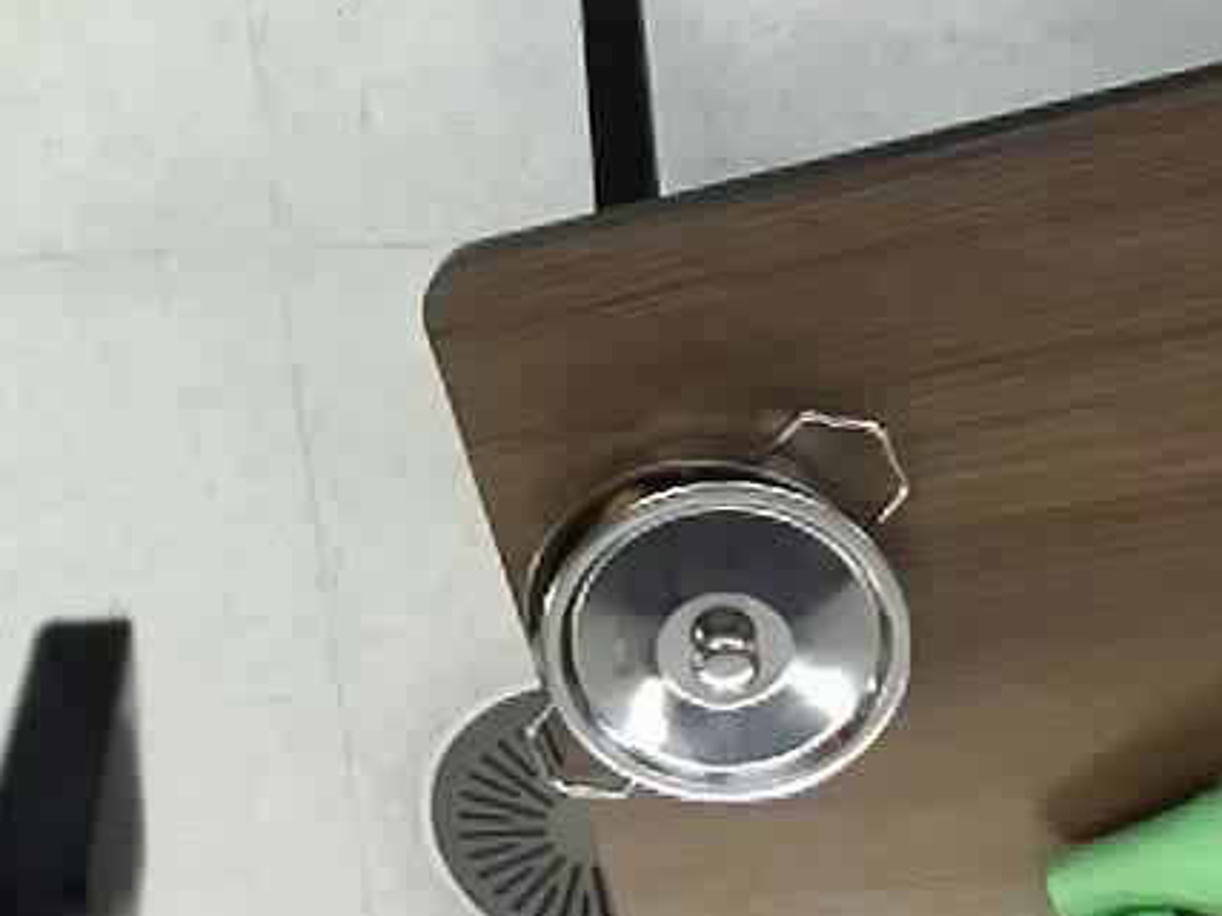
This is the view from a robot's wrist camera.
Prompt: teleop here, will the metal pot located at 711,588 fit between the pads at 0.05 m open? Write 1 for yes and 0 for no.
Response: 0

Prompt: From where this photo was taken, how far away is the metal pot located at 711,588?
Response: Looking through the camera, the metal pot located at 711,588 is about 580 mm away.

